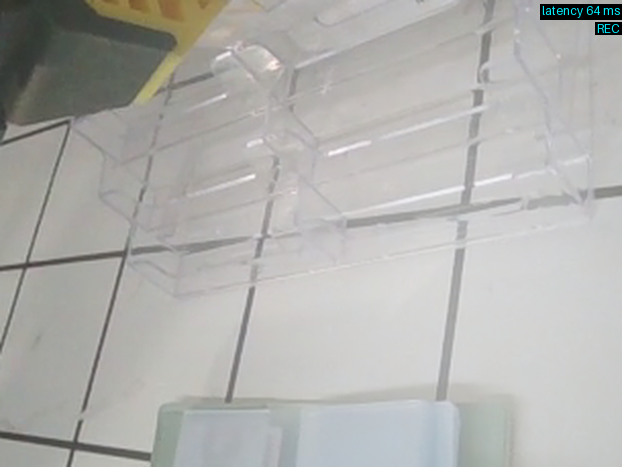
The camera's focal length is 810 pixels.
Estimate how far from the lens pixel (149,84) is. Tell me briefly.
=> Maybe 9.0 inches.
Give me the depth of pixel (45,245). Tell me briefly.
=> Its depth is about 18.7 inches.
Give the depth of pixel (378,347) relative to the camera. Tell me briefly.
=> It's about 11.4 inches away.
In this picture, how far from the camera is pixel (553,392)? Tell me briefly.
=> Roughly 9.5 inches from the viewpoint.
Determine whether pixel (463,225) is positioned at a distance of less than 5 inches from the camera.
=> No.
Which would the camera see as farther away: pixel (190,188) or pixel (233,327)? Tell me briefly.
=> Pixel (190,188) is the farther one.
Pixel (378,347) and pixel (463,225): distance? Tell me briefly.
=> I'd say 2.1 inches.
